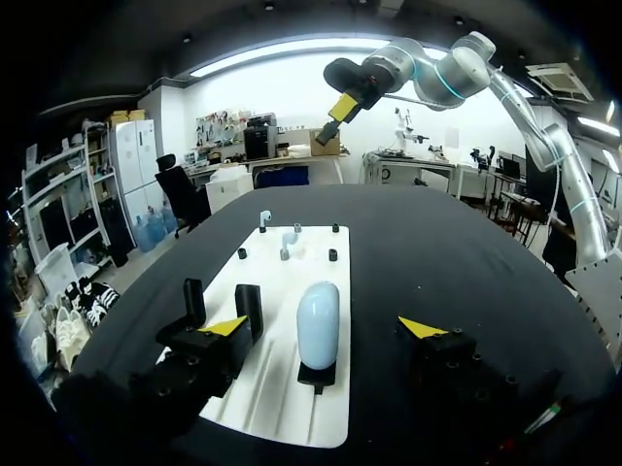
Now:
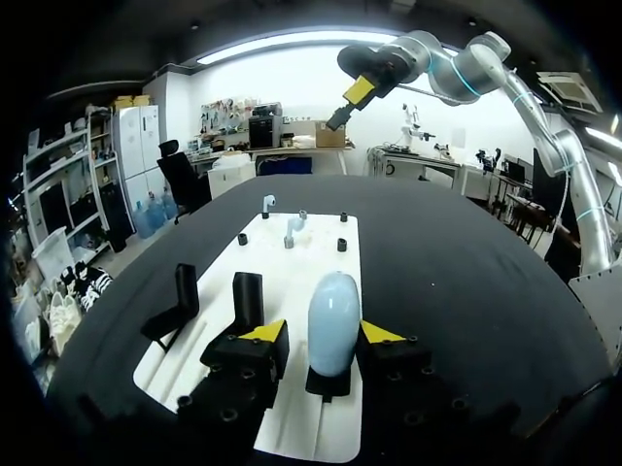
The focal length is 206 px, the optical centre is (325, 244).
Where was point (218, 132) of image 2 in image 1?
[214, 144]
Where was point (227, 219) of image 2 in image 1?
[227, 235]
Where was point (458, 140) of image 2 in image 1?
[451, 140]
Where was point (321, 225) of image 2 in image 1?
[314, 237]
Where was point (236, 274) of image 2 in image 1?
[237, 286]
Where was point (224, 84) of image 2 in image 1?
[218, 96]
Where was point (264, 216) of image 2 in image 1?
[262, 231]
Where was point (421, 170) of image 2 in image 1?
[416, 172]
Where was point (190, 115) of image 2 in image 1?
[186, 128]
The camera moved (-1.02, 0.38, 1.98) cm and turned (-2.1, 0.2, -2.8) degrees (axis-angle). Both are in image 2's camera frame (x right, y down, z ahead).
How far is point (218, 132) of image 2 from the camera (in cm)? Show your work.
Same point in image 1: (214, 144)
Lens distortion: too large to triangulate
Estimated depth: about 268.4 cm
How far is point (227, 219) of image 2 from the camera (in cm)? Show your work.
Same point in image 1: (227, 235)
Lens distortion: too large to triangulate
Estimated depth: about 32.8 cm
